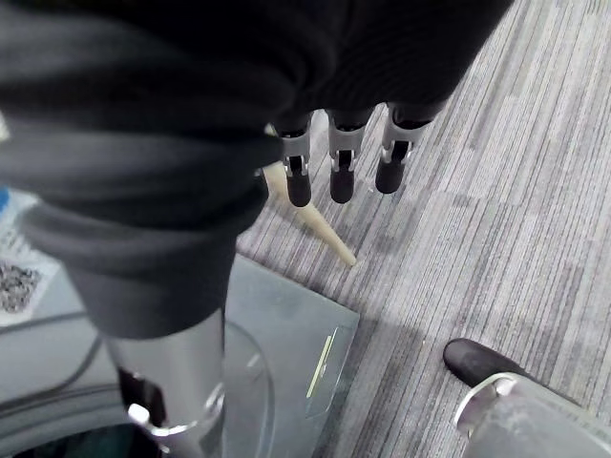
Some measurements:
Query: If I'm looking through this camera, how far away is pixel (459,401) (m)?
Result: 0.440
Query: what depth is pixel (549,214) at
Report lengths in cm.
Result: 47.7
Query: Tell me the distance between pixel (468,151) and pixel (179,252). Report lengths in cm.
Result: 63.9
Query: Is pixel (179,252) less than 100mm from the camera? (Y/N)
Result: Y
